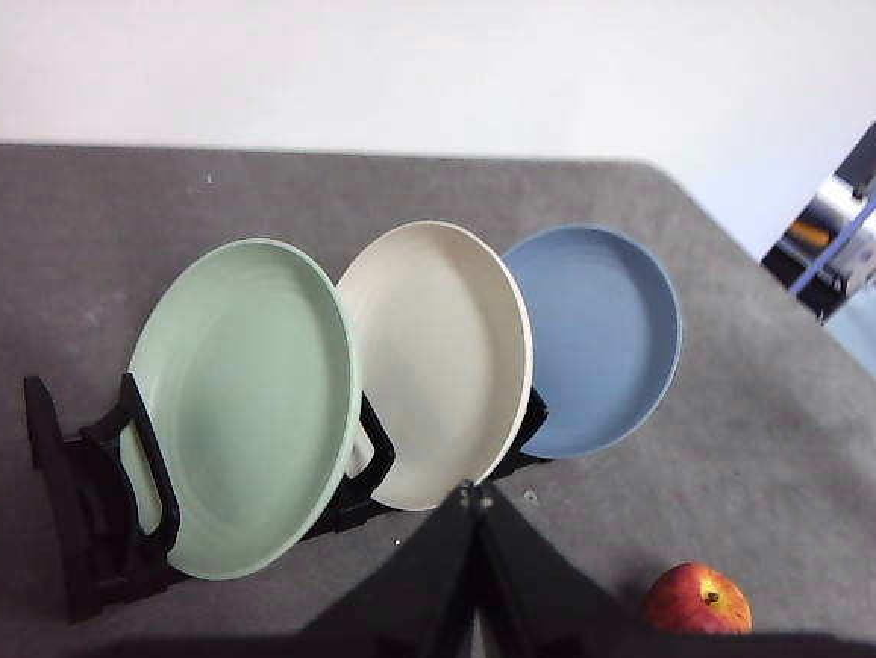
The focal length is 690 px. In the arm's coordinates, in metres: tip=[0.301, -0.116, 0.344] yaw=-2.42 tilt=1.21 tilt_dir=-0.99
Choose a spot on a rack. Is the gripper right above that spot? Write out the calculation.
Rack: pixel (85, 502)
Spot straight below the gripper: below the image
Offset right in the image ~ -0.141 m
Offset up in the image ~ 0.172 m
Image right, in the arm's axes = (cos(yaw), sin(yaw)) = (cos(-2.42), sin(-2.42)) = (-0.751, -0.661)
Image up, in the arm's axes = (-sin(yaw), cos(yaw)) = (0.661, -0.751)
Move = offset right * image right + offset up * image up = -0.141 * (-0.751, -0.661) + 0.172 * (0.661, -0.751) = (0.220, -0.036) m
Goal = tip + move = (0.301, -0.116) + (0.220, -0.036) = (0.521, -0.152) m
Distance to move = sqrt(0.220**2 + (-0.036)**2) = 0.223 m
Lined up (within 0.02 m)? 0.223 >= 0.02, so no
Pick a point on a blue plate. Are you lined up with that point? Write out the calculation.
Blue plate: pixel (593, 338)
Spot straight below the gripper: below the image
Offset right in the image ~ 0.178 m
Offset up in the image ~ 0.349 m
Image right, in the arm's axes = (cos(yaw), sin(yaw)) = (cos(-2.42), sin(-2.42)) = (-0.751, -0.661)
Image up, in the arm's axes = (-sin(yaw), cos(yaw)) = (0.661, -0.751)
Move = offset right * image right + offset up * image up = 0.178 * (-0.751, -0.661) + 0.349 * (0.661, -0.751) = (0.097, -0.380) m
Goal = tip + move = (0.301, -0.116) + (0.097, -0.380) = (0.398, -0.496) m
Distance to move = sqrt(0.097**2 + (-0.380)**2) = 0.392 m
Lined up (within 0.02 m)? 0.392 >= 0.02, so no
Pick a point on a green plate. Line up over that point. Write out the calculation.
Green plate: pixel (244, 401)
Spot straight below the gripper: below the image
Offset right in the image ~ -0.067 m
Offset up in the image ~ 0.212 m
Image right, in the arm's axes = (cos(yaw), sin(yaw)) = (cos(-2.42), sin(-2.42)) = (-0.751, -0.661)
Image up, in the arm's axes = (-sin(yaw), cos(yaw)) = (0.661, -0.751)
Move = offset right * image right + offset up * image up = -0.067 * (-0.751, -0.661) + 0.212 * (0.661, -0.751) = (0.190, -0.115) m
Goal = tip + move = (0.301, -0.116) + (0.190, -0.115) = (0.491, -0.231) m
Distance to move = sqrt(0.190**2 + (-0.115)**2) = 0.222 m
Lined up to begin with (within 0.02 m)? 0.222 >= 0.02, so no
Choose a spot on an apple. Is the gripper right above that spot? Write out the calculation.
Apple: pixel (699, 602)
Spot straight below the gripper: below the image
Offset right in the image ~ 0.258 m
Offset up in the image ~ 0.160 m
Image right, in the arm's axes = (cos(yaw), sin(yaw)) = (cos(-2.42), sin(-2.42)) = (-0.751, -0.661)
Image up, in the arm's axes = (-sin(yaw), cos(yaw)) = (0.661, -0.751)
Move = offset right * image right + offset up * image up = 0.258 * (-0.751, -0.661) + 0.160 * (0.661, -0.751) = (-0.088, -0.291) m
Goal = tip + move = (0.301, -0.116) + (-0.088, -0.291) = (0.213, -0.407) m
Distance to move = sqrt((-0.088)**2 + (-0.291)**2) = 0.304 m
Lined up (within 0.02 m)? 0.304 >= 0.02, so no
